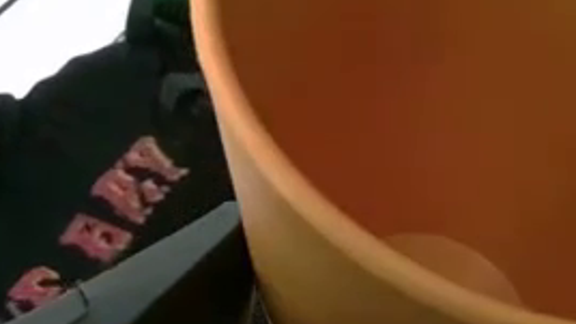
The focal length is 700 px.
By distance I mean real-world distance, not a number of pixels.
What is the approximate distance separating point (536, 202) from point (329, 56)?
48 mm

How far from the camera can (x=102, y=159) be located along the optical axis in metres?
0.730

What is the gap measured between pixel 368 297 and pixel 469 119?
0.225 feet

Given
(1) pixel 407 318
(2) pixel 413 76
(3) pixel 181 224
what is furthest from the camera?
(3) pixel 181 224

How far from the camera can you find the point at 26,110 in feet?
2.477

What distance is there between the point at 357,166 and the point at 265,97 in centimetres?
3.3

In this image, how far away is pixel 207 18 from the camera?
6.5 centimetres

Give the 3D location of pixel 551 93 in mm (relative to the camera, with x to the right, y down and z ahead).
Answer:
(44, -11, 111)

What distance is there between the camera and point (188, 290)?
0.082 m

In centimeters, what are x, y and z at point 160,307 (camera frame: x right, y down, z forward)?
(-1.3, 1.5, 7.6)

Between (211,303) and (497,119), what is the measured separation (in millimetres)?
60

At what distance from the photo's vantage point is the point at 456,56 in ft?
0.369

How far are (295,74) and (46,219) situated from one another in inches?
25.88

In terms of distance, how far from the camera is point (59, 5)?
2473 mm

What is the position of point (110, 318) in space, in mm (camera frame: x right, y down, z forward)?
(-17, 15, 72)

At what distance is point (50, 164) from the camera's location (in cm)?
72.9

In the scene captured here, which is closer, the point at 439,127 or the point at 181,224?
the point at 439,127

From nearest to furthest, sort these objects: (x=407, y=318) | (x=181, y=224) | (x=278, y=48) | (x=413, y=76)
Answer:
(x=407, y=318) → (x=278, y=48) → (x=413, y=76) → (x=181, y=224)

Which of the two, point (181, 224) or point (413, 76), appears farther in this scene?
point (181, 224)

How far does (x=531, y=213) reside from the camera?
0.123m

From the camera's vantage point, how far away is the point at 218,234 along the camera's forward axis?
94 millimetres

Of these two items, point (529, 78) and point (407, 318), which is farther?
point (529, 78)

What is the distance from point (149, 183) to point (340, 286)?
0.678 metres
